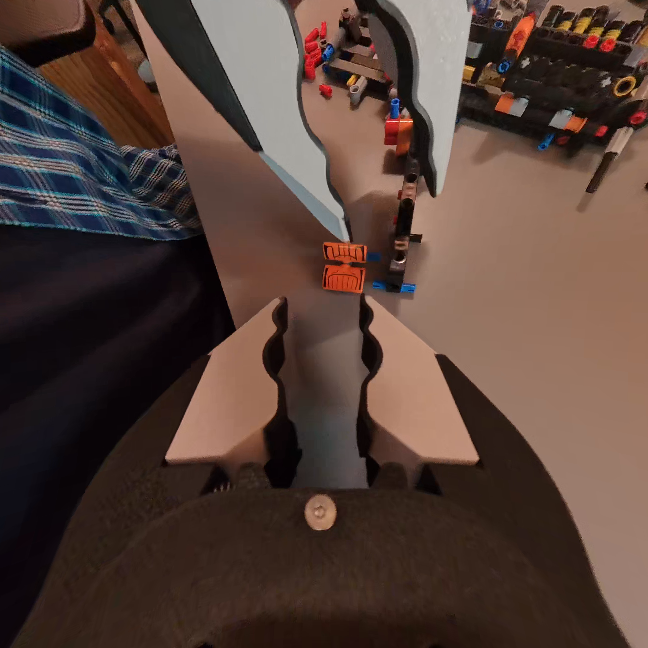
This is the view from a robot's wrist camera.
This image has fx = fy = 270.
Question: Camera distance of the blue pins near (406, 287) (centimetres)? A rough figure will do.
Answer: around 15 cm

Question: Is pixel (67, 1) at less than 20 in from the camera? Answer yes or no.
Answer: yes

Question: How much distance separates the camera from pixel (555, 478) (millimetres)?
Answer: around 126 mm

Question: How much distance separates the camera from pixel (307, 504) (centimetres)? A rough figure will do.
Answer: around 5 cm

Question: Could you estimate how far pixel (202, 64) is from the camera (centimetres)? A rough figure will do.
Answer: around 9 cm

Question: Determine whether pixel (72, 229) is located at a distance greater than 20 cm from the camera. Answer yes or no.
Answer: no

